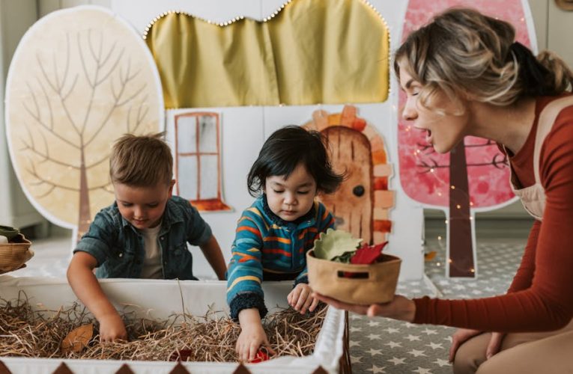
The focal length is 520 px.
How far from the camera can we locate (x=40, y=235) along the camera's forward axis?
3.26 meters

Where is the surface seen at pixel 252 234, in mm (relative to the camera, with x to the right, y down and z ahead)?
(-82, 113, 1243)

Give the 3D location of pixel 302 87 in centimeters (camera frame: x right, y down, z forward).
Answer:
(7, -42, 223)

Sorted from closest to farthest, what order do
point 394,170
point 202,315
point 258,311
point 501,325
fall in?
point 501,325, point 258,311, point 202,315, point 394,170

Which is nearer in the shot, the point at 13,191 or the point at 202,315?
the point at 202,315

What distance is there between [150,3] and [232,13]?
366 millimetres

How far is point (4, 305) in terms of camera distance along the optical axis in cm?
133

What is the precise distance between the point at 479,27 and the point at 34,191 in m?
2.12

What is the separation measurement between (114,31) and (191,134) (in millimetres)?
570

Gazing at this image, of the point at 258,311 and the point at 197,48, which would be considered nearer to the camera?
the point at 258,311

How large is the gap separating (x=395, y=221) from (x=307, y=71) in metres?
0.73

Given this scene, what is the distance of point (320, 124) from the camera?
7.21 feet

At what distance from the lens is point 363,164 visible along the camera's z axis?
2.20 metres

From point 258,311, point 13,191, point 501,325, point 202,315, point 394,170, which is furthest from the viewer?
point 13,191

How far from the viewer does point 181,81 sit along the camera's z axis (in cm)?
229

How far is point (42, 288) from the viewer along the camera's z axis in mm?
1331

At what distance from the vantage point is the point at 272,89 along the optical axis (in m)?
2.23

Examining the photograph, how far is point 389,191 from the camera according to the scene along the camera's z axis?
2.18 meters

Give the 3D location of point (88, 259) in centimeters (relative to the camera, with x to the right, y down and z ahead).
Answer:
(-51, 19, 134)

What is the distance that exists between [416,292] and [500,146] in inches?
41.0

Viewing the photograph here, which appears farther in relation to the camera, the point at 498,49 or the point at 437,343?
the point at 437,343

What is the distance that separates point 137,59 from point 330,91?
2.80 ft

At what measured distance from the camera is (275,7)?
219 cm
